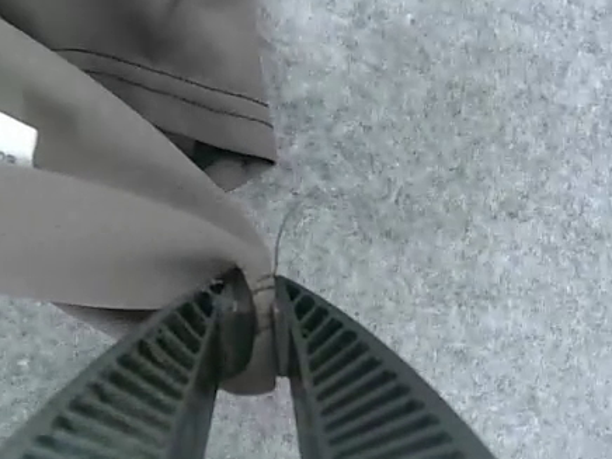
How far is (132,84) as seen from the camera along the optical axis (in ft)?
0.683

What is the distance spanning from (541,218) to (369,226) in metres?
0.078

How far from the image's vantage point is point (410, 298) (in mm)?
258

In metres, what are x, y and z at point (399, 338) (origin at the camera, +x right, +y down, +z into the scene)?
(0.038, 0.044, 0.260)

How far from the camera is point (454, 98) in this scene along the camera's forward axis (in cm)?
25.0

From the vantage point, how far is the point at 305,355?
0.109 m

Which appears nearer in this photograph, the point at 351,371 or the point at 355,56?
the point at 351,371

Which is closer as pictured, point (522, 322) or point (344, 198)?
point (344, 198)

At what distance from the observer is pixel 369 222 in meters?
0.248

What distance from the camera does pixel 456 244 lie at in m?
0.261

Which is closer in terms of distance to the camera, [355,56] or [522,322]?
[355,56]

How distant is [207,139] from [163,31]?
39 mm

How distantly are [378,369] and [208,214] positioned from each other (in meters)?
0.074

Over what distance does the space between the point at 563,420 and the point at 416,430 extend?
0.229 m

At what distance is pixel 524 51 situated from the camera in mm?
255

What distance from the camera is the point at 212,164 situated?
227 millimetres

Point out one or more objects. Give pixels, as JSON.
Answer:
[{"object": "dark shirt", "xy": [13, 174]}]

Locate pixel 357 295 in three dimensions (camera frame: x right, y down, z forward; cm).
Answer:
(2.0, 2.6, 25.1)
